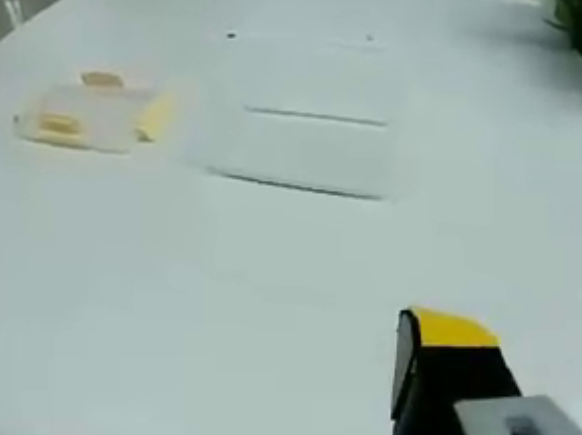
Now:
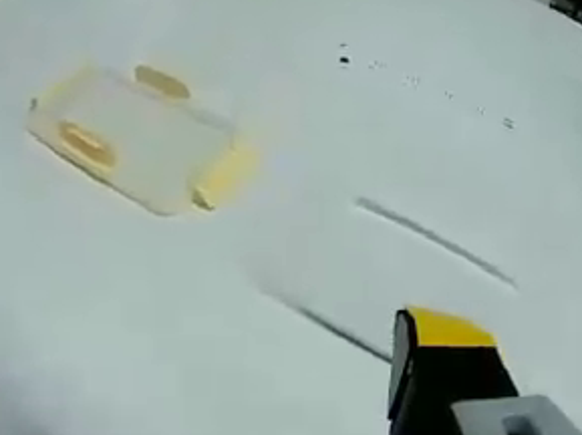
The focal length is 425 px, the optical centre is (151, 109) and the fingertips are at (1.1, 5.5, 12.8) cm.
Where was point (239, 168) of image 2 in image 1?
[166, 111]
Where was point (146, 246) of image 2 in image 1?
[113, 170]
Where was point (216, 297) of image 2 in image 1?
[166, 183]
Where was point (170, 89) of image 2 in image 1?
[109, 83]
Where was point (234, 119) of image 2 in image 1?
[156, 89]
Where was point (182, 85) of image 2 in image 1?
[117, 77]
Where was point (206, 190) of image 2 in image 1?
[147, 129]
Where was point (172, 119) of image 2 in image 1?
[114, 100]
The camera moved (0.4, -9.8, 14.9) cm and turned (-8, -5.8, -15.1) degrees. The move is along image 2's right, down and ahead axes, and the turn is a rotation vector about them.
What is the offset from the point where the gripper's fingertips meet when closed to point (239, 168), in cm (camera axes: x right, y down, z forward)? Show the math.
Same point in image 1: (166, 111)
Lens distortion: small
Without the rotation = (166, 111) rotated by (8, 5.8, 15.1) degrees = (216, 61)
Parallax in y = 61 − 168 = -107 px
Pixels from centre = 61 − 109 = -48 px
Depth = (focal length × move down − pixels from centre × move ahead) / parallax = (425 × (-9.8) − (-48) × 14.9) / (-107) = (-4165 − (-715.2)) / (-107) = -3449.8 / (-107) = 32.2 cm
Right of the camera ≈ 6.8 cm
Down from the camera ≈ 4.6 cm
Offset = (right, down, depth) − fingertips = (6.8, 4.6, 32.2) − (1.1, 5.5, 12.8) = (5.7, -0.9, 19.4) cm
Between the fingers? no
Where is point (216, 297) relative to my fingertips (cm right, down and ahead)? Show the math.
Same point in image 1: (166, 183)
Lens distortion: too large to triangulate
Estimated depth ≈ 24.4 cm
Right of the camera ≈ 4.1 cm
Down from the camera ≈ 11.7 cm
Offset = (right, down, depth) − fingertips = (4.1, 11.7, 24.4) − (1.1, 5.5, 12.8) = (3.0, 6.2, 11.6) cm
Between the fingers? no
